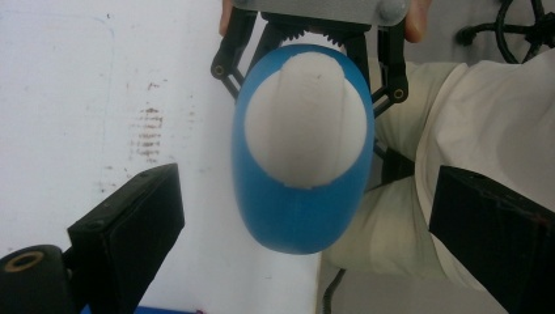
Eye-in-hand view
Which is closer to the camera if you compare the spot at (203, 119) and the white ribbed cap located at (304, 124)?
The white ribbed cap located at (304, 124)
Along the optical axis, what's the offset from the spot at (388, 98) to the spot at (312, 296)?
211 millimetres
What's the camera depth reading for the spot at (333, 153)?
76 millimetres
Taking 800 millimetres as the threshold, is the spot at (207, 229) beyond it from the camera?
No
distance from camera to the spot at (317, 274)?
364 millimetres
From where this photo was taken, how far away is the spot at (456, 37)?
1000 millimetres
